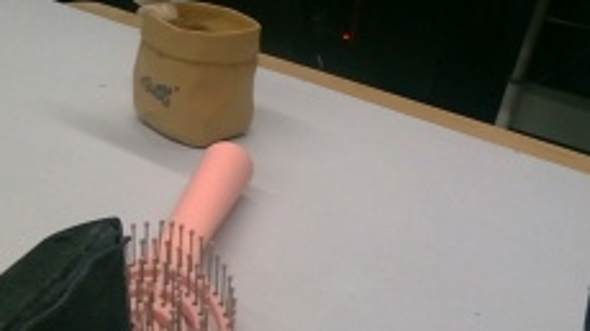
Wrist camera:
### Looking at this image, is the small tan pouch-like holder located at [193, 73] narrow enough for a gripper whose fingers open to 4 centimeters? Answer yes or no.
No.

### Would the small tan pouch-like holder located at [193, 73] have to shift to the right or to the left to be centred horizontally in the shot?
right

